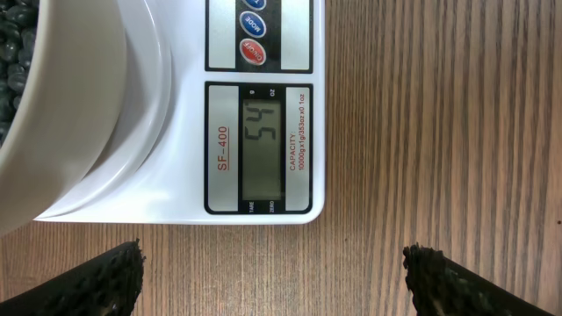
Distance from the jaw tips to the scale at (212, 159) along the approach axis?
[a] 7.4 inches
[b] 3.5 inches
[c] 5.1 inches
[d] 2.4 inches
d
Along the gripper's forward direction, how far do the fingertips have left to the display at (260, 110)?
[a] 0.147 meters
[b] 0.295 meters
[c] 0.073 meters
c
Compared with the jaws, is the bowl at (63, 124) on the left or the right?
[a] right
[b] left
b
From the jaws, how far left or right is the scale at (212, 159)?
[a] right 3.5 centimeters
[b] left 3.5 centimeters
b
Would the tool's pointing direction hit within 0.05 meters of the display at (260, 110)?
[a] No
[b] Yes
b
